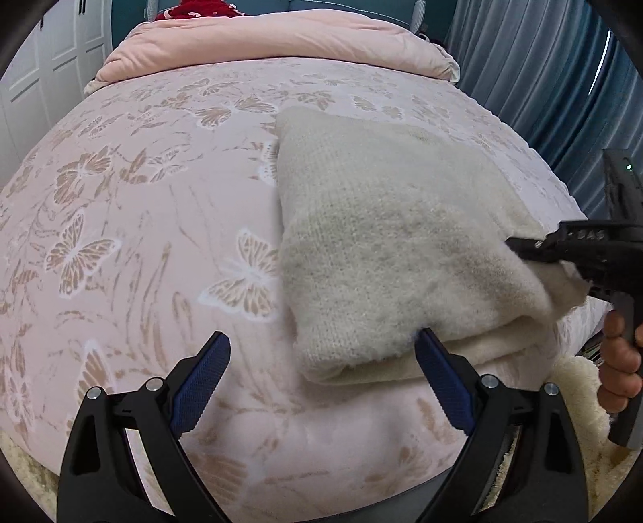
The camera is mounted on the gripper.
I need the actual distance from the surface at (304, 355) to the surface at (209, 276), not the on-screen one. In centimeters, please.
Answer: 9.8 cm
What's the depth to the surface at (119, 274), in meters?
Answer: 0.151 m
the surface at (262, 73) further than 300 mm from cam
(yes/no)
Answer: yes
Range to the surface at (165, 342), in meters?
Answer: 0.131 m
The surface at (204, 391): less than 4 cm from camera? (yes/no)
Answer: no
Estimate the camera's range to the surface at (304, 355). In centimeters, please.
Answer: 11.0 cm
